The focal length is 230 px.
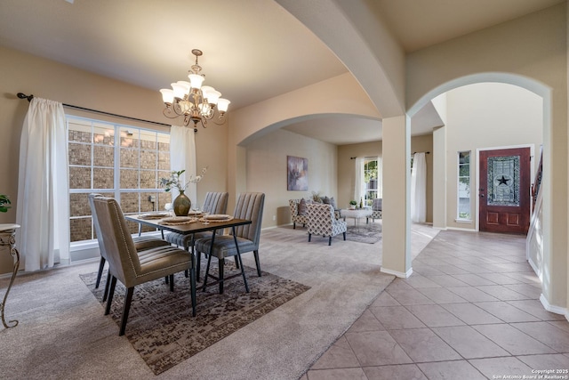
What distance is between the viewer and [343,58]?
2.00 m

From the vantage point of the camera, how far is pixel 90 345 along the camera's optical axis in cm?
159

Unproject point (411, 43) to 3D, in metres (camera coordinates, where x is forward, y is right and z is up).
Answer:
(2.61, 1.45, 1.68)

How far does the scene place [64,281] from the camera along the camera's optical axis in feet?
8.79

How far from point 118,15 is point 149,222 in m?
2.04

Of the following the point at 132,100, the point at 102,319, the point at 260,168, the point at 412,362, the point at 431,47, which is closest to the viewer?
the point at 412,362

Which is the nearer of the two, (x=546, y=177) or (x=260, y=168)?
(x=546, y=177)

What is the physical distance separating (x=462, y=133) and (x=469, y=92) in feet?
3.49

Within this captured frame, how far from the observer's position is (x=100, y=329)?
1.77 m

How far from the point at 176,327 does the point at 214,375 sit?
64 centimetres

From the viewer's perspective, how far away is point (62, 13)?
2.20 m

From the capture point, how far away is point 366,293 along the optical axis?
2.41 metres

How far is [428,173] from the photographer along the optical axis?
7270 millimetres

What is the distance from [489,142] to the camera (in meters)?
5.64

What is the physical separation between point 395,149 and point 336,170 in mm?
6296

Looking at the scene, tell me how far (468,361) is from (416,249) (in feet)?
9.75

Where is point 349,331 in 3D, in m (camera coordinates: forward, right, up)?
(1.76, 0.51, -1.09)

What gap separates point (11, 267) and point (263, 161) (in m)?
4.66

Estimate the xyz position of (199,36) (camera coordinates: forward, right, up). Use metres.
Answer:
(2.52, -0.94, 1.70)

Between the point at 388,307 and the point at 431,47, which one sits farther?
the point at 431,47

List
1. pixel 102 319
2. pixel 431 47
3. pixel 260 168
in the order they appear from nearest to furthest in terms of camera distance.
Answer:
pixel 102 319, pixel 431 47, pixel 260 168

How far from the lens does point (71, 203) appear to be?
3.59 m

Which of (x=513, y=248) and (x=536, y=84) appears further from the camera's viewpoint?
(x=513, y=248)
